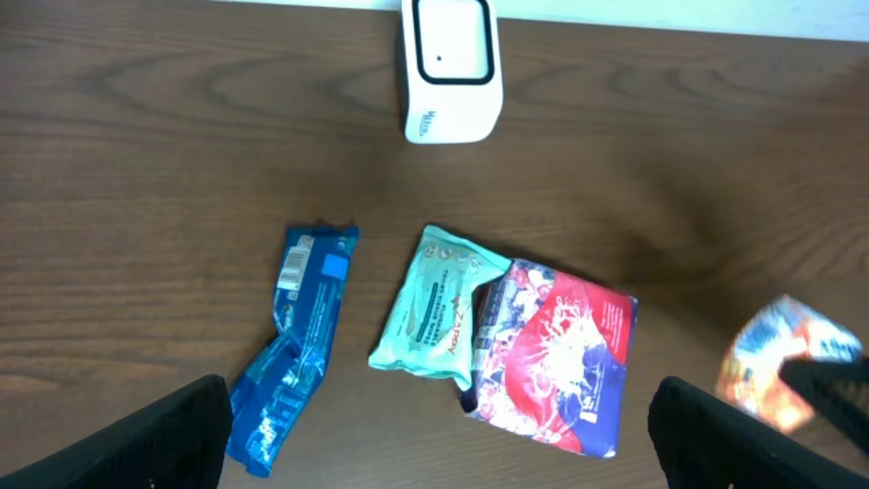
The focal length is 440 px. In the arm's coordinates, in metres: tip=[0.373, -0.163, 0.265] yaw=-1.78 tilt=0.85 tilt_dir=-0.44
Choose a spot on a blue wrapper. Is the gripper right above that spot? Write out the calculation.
Blue wrapper: pixel (279, 382)
Spot straight below the gripper: (345, 410)
Offset right in the picture ≈ -0.049 m
Offset up in the picture ≈ 0.017 m
Picture right, in the arm's axes = (cos(yaw), sin(yaw)) = (cos(-1.78), sin(-1.78)) = (-0.208, -0.978)
Picture up, in the arm's axes = (-sin(yaw), cos(yaw)) = (0.978, -0.208)
Move = offset right * picture right + offset up * picture up = -0.049 * (-0.208, -0.978) + 0.017 * (0.978, -0.208) = (0.027, 0.044) m
New position = tip + move = (0.373, -0.163) + (0.027, 0.044) = (0.400, -0.119) m
Length of the move = sqrt(0.027^2 + 0.044^2) = 0.052 m
Lined up (within 0.02 m)? 0.052 >= 0.02, so no
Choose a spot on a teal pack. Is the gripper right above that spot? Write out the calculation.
Teal pack: pixel (427, 348)
Spot straight below the gripper: (345, 410)
Offset right in the picture ≈ 0.055 m
Offset up in the picture ≈ 0.044 m
Picture right, in the arm's axes = (cos(yaw), sin(yaw)) = (cos(-1.78), sin(-1.78)) = (-0.208, -0.978)
Picture up, in the arm's axes = (-sin(yaw), cos(yaw)) = (0.978, -0.208)
Move = offset right * picture right + offset up * picture up = 0.055 * (-0.208, -0.978) + 0.044 * (0.978, -0.208) = (0.032, -0.063) m
New position = tip + move = (0.373, -0.163) + (0.032, -0.063) = (0.405, -0.226) m
Length of the move = sqrt(0.032^2 + (-0.063)^2) = 0.071 m
Lined up (within 0.02 m)? 0.071 >= 0.02, so no
